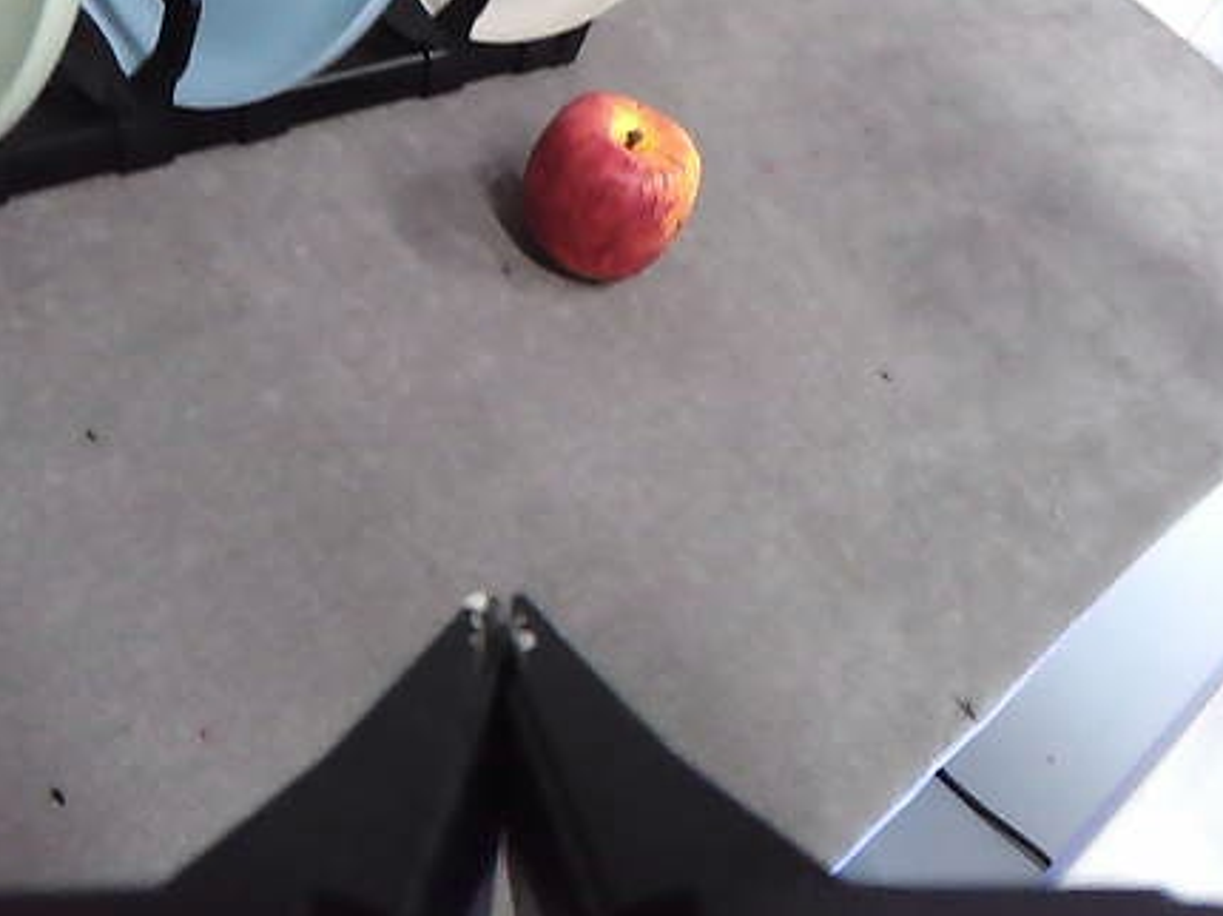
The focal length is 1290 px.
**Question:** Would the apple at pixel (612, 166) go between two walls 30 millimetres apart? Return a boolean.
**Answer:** False

